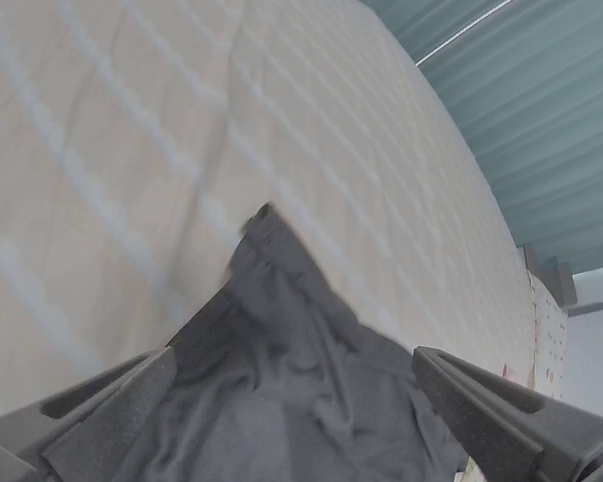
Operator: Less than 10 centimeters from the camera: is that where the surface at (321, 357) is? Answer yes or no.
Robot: No
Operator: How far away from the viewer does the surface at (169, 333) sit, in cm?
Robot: 16.2 centimeters
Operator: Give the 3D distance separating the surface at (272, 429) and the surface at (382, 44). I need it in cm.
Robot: 96.8 centimeters
